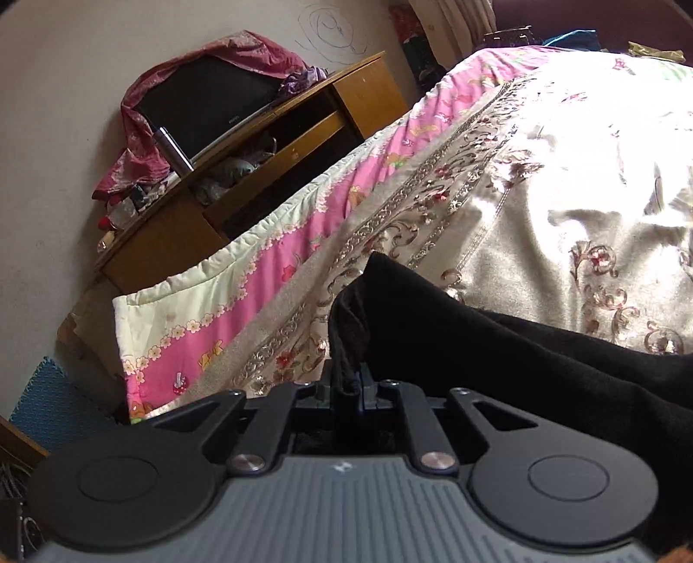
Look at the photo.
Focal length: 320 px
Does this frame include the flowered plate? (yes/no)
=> no
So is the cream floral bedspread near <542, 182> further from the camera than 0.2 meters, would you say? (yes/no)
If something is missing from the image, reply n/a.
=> yes
